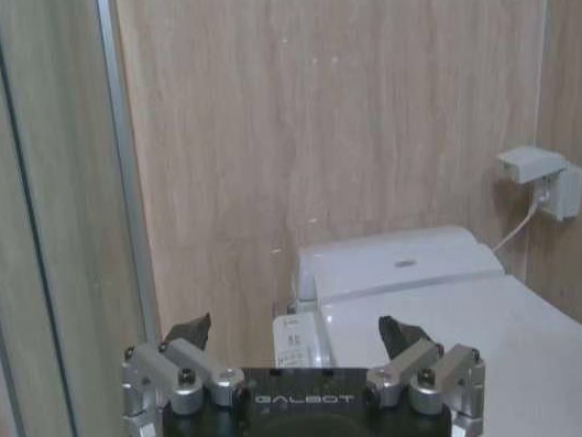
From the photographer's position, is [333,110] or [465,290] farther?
[333,110]

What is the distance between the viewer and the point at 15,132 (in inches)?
21.47

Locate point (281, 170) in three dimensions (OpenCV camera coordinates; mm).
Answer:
(-29, -95, 943)

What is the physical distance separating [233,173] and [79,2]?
0.438 m

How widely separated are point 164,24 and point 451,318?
30.85 inches

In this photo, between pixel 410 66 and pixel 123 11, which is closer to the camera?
pixel 123 11

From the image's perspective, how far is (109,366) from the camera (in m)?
0.794

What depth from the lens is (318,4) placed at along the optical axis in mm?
872

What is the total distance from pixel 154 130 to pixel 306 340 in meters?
0.542

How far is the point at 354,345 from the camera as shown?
610 millimetres

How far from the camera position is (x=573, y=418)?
464mm

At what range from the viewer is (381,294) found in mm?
691

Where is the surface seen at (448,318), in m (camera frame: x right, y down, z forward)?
(0.273, 0.131, 0.630)

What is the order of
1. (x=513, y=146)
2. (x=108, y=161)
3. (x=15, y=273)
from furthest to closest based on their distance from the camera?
(x=513, y=146), (x=108, y=161), (x=15, y=273)

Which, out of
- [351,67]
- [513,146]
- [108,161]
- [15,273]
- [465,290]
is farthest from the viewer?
[513,146]

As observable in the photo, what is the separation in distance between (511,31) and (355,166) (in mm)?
479

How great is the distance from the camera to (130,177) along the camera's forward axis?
0.867 metres

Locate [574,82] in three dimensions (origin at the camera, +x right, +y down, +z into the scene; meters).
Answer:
(0.683, -0.246, 0.874)

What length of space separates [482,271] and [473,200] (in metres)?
0.366

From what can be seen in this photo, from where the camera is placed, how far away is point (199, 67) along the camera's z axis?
872mm

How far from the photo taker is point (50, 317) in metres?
0.544

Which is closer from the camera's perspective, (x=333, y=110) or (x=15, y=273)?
(x=15, y=273)

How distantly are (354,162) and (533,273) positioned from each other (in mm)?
594
